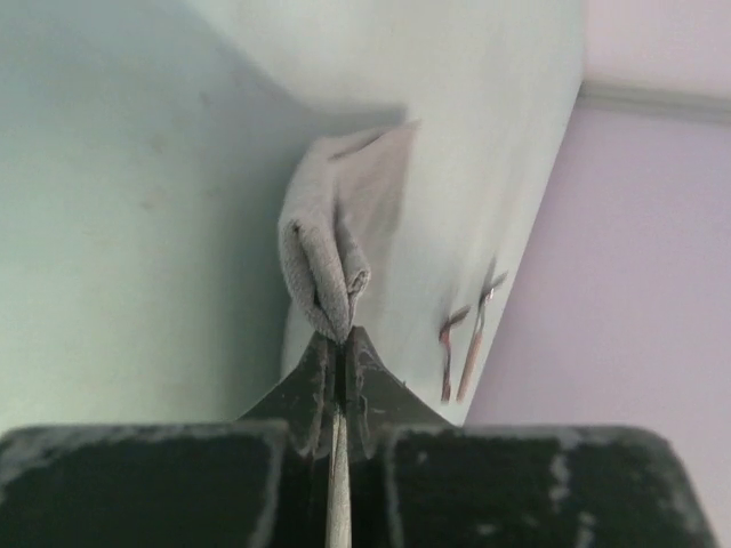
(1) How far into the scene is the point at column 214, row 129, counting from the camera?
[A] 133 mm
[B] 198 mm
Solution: B
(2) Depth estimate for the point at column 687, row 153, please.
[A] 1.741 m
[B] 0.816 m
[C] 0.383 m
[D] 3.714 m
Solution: B
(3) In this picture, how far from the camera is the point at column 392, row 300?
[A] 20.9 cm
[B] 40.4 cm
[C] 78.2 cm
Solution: B
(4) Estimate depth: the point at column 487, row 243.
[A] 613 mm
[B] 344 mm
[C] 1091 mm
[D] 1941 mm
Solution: A
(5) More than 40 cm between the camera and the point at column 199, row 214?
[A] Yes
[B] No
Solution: B
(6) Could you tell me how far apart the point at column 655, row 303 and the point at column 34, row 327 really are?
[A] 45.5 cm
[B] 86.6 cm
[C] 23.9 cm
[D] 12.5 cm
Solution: B
